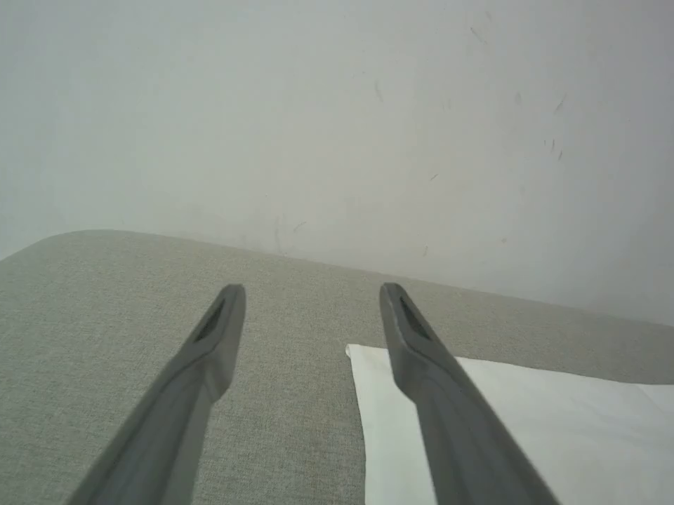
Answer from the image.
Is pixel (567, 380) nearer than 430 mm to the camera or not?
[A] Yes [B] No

A

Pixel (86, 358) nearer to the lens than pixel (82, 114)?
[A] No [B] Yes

B

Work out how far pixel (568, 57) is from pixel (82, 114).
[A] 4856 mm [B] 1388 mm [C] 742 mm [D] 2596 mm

C

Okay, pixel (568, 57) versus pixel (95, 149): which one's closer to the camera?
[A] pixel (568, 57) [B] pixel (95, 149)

A

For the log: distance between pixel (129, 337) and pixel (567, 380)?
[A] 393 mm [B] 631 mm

A

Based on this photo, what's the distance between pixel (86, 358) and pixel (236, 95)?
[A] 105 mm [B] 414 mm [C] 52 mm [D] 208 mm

B

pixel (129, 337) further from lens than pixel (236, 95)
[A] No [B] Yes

A

